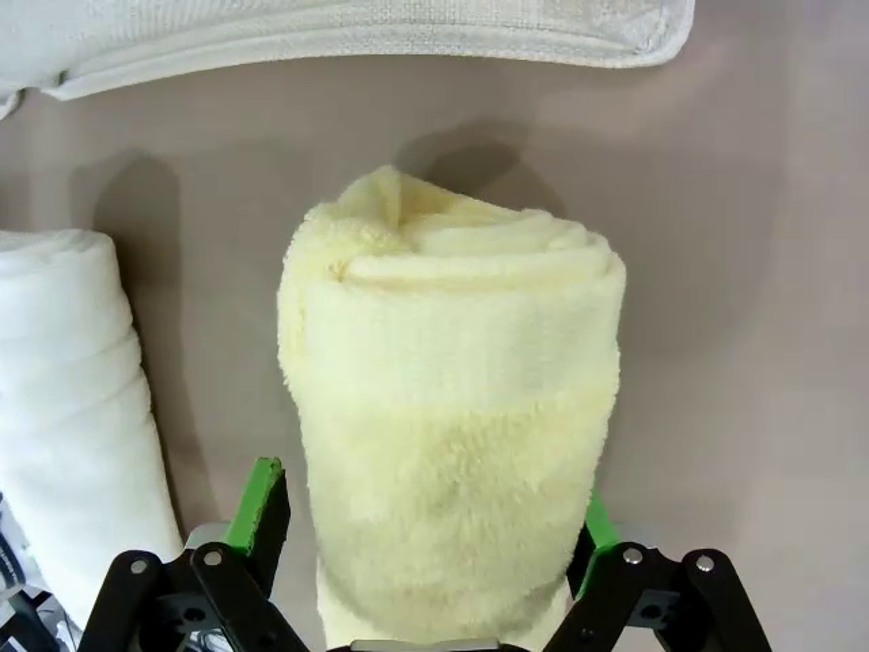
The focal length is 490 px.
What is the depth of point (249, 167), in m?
0.156
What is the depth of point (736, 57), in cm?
10.4
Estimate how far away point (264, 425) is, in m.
0.190
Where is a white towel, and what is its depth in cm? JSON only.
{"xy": [68, 382], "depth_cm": 14.5}
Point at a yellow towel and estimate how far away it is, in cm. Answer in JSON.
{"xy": [455, 409], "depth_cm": 8.1}
